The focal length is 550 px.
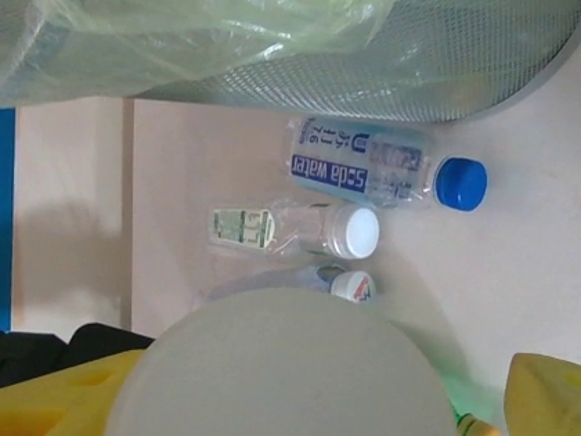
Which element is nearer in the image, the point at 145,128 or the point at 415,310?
the point at 415,310

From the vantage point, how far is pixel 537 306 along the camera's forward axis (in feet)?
1.07

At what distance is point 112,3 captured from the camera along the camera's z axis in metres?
0.13

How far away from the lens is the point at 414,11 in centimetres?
20.9

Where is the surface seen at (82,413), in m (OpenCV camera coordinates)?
(-0.027, 0.025, 0.073)

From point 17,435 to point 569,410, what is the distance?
74 mm

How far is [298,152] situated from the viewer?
16.13 inches

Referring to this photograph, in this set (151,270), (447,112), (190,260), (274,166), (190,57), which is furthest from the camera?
(151,270)

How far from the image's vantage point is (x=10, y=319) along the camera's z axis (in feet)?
2.38

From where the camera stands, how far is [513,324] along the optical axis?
0.34 meters

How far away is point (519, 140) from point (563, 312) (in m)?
0.11

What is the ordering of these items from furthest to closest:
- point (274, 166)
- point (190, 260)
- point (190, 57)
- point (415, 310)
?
1. point (190, 260)
2. point (274, 166)
3. point (415, 310)
4. point (190, 57)

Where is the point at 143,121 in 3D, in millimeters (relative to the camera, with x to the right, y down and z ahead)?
(-195, -130, 732)

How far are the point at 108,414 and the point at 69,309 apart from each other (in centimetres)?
76.2

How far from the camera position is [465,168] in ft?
1.05

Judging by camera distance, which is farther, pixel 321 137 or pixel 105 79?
pixel 321 137

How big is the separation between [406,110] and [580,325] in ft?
0.53

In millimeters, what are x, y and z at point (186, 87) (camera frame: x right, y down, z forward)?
(-41, -52, 216)

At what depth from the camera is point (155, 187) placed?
0.70m

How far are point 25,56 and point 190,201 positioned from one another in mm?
485

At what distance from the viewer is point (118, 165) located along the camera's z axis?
81.7 centimetres

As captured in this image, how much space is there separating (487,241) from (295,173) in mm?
150

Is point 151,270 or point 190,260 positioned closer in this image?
point 190,260
